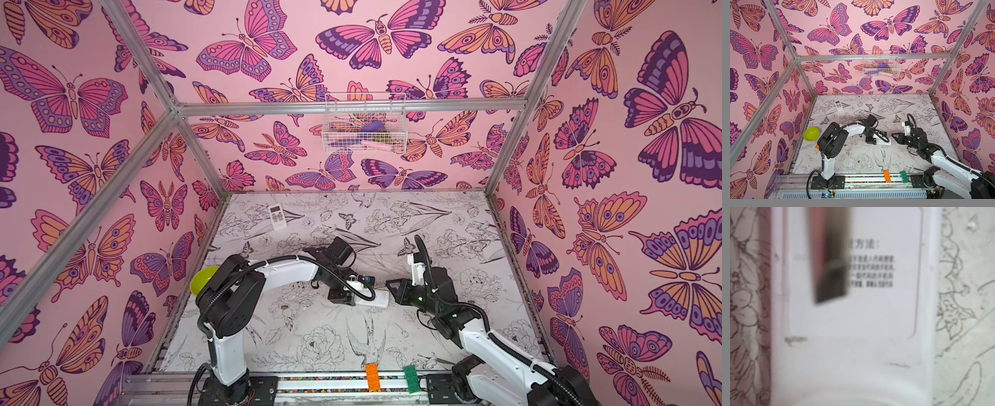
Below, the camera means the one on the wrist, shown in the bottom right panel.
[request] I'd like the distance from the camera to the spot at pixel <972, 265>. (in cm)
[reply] About 10.1 cm.
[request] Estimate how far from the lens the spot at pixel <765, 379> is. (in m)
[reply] Estimated at 0.095 m.
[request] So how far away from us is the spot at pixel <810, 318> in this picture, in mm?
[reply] Somewhere near 74 mm.
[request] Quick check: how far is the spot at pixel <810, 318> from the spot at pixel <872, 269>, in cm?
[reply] Roughly 2.4 cm in a straight line.
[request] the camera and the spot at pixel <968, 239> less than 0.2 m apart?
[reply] yep
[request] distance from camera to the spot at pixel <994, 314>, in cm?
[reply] About 10.0 cm.
